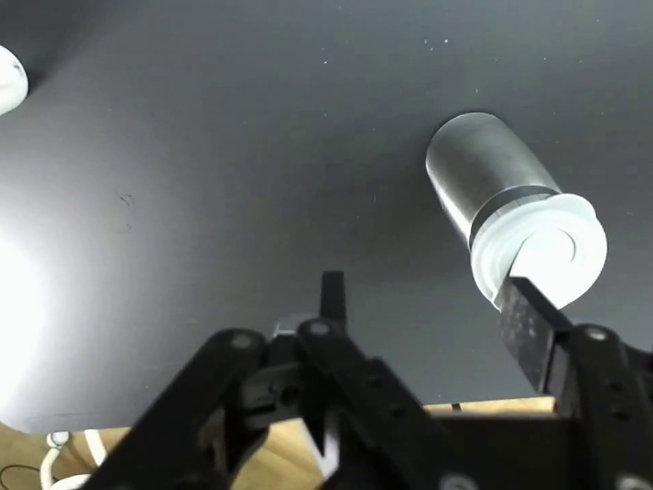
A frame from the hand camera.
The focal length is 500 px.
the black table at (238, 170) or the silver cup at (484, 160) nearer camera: silver cup
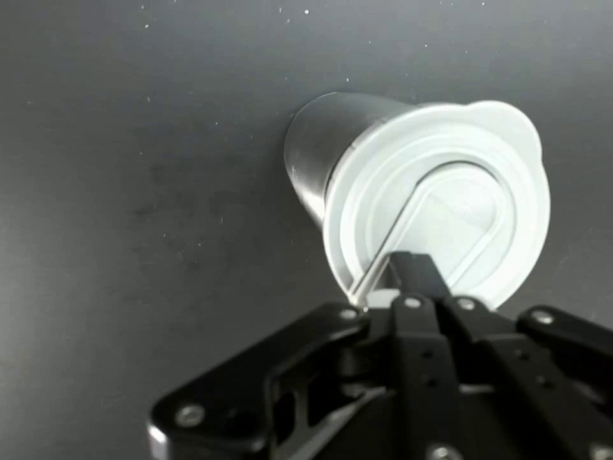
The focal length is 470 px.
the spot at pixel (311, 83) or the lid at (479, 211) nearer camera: lid at (479, 211)
